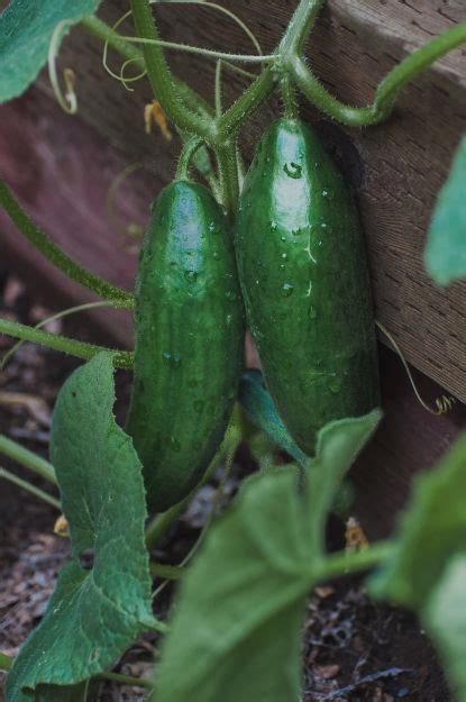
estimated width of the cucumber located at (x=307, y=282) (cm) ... 5
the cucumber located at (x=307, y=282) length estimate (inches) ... 5
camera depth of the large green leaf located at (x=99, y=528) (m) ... 0.63
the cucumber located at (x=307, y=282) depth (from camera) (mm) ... 626
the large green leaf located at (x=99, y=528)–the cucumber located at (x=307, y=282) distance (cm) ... 13
